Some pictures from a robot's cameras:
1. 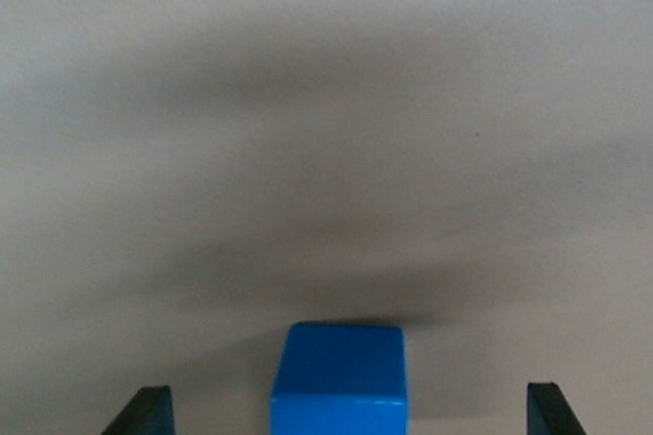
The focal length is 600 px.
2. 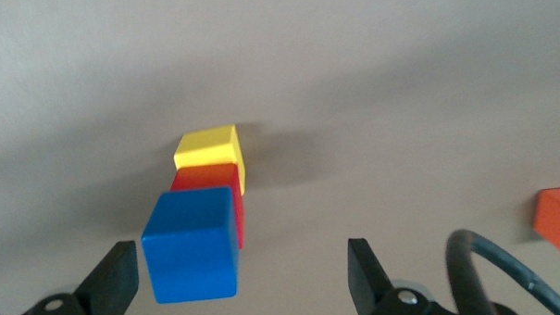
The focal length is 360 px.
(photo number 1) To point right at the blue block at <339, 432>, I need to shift 1 cm left and 4 cm down.
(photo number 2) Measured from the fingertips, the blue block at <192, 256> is 6 cm away.
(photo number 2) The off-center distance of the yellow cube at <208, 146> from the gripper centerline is 3 cm left.
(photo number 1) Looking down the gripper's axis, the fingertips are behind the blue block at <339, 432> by 5 cm.
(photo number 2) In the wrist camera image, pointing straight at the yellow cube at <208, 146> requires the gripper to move up.
